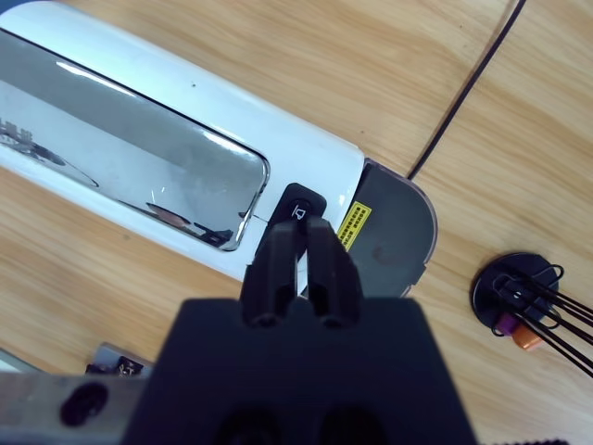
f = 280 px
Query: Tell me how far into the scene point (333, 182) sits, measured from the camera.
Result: 5.0 inches.
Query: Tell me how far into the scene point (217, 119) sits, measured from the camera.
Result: 4.9 inches.
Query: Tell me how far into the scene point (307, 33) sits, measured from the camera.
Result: 11.9 inches.
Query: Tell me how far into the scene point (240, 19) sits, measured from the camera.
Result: 11.9 inches.
